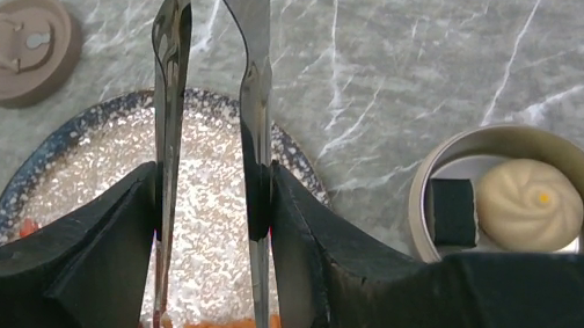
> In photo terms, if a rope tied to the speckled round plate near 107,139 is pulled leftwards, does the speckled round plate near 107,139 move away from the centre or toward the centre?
away from the centre
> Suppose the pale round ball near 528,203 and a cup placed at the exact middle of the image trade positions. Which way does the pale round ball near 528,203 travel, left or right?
left
